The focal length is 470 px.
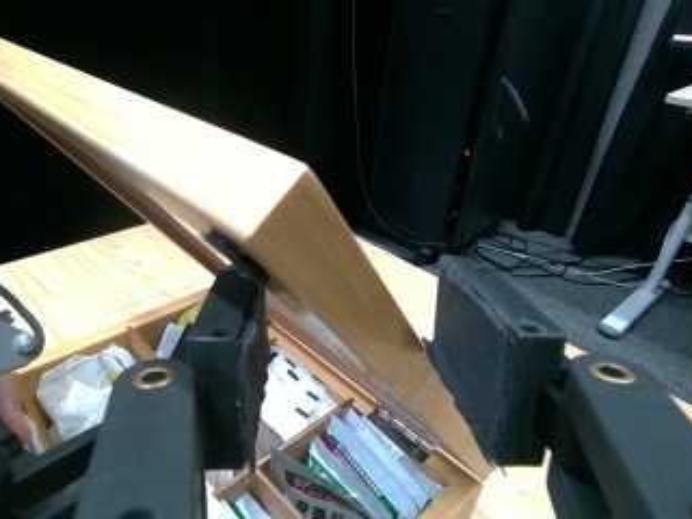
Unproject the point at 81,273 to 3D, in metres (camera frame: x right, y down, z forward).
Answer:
(-0.279, 0.015, 0.475)

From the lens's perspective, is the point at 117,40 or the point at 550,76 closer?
the point at 117,40

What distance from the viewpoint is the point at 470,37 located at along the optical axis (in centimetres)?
149.9

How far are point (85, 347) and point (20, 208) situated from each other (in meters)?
0.889

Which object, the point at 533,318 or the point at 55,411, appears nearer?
the point at 533,318

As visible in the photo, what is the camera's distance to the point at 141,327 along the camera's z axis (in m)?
0.307

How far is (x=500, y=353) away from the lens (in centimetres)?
7.7

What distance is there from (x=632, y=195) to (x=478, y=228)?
0.613 m

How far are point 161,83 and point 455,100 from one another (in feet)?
3.117

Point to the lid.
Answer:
(182, 176)

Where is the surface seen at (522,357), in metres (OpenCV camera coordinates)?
(0.027, 0.015, 0.074)

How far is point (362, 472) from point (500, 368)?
18.7cm

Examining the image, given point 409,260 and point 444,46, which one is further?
point 409,260

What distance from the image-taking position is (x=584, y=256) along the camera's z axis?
2069 millimetres

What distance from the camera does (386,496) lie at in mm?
228

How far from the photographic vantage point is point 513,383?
7.5cm

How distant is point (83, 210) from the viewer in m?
1.078

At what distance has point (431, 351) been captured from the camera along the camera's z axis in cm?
11.2
